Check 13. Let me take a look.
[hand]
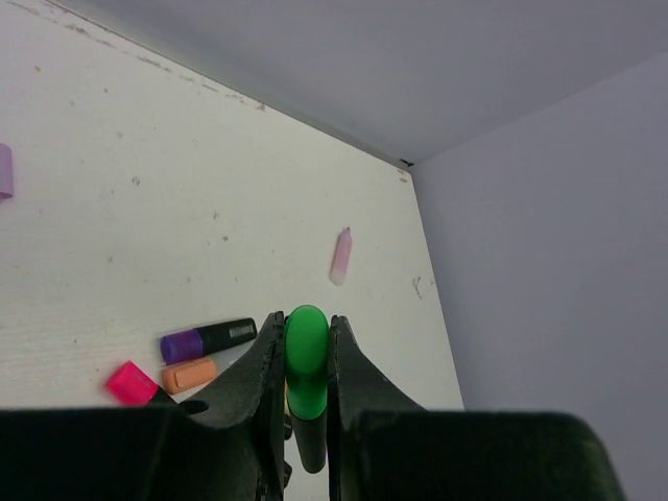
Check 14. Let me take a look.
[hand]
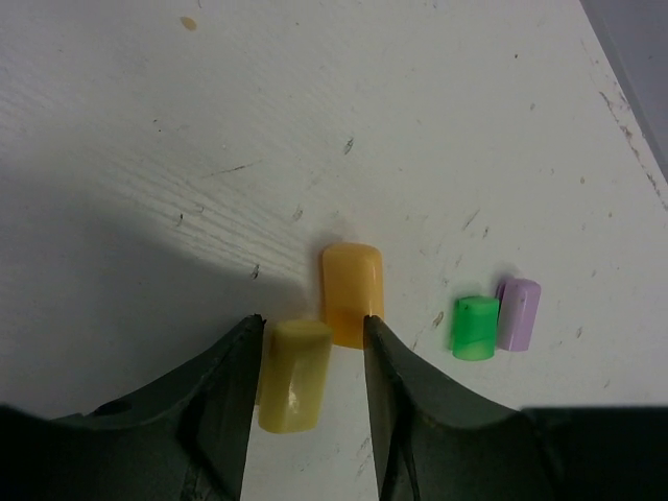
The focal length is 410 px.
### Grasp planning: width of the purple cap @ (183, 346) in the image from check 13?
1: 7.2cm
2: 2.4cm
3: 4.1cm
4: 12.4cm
2

